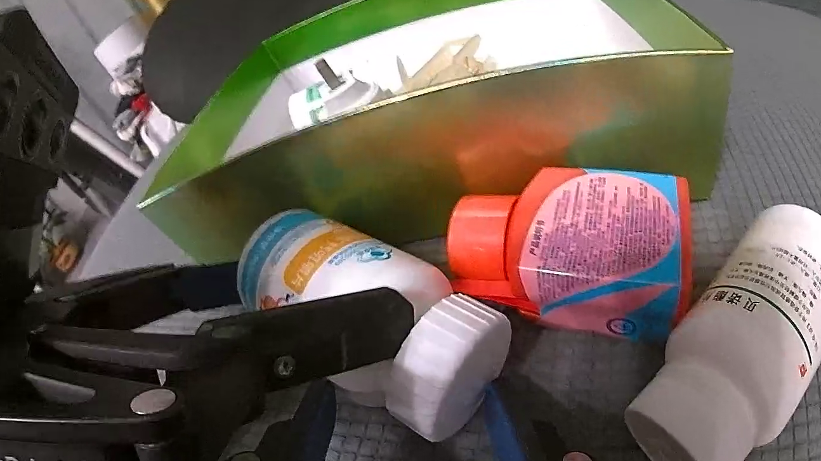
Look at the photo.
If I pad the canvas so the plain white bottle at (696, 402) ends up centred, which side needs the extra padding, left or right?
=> right
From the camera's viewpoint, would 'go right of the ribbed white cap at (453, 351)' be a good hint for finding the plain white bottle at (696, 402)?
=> yes
